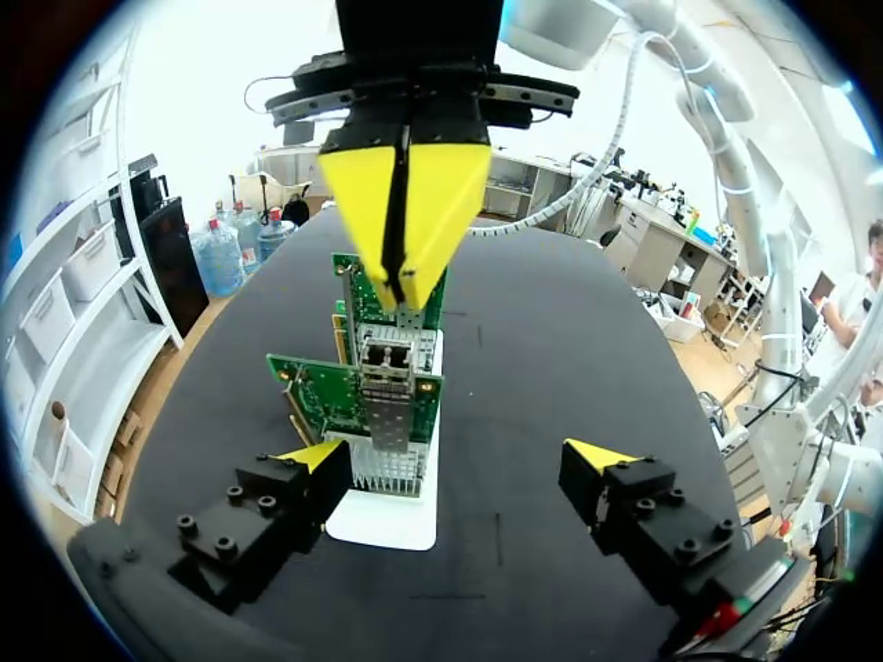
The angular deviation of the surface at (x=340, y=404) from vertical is 4 degrees.
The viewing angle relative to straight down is 48 degrees.
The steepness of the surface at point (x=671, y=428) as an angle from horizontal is 0 degrees.
